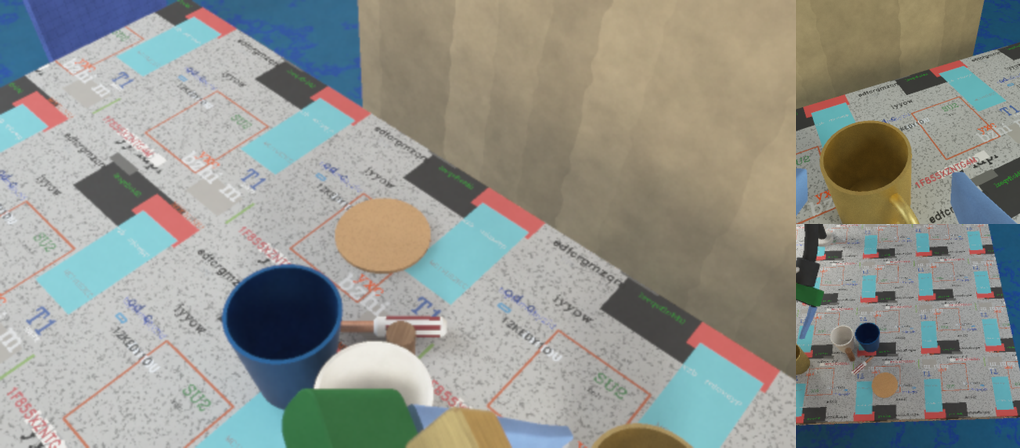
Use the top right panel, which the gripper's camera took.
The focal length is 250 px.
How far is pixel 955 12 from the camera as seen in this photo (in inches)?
32.33

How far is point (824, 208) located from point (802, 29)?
19.87 inches

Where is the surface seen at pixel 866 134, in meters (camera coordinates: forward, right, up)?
(0.252, -0.042, -0.023)

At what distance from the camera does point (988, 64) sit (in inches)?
19.24

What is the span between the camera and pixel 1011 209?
11.09 inches

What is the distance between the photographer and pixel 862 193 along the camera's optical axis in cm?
18.8

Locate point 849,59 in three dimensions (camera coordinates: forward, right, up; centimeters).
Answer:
(74.7, -17.4, 15.7)

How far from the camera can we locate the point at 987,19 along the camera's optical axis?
7.534ft

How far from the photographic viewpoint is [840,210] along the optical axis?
224 mm

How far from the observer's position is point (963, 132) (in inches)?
14.28

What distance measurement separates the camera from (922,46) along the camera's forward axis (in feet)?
2.771

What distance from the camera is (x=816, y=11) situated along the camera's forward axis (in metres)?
0.621

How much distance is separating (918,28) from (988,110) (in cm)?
48.3

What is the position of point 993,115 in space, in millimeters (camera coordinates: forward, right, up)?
(388, 128, -5)

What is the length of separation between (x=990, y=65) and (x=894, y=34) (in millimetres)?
373
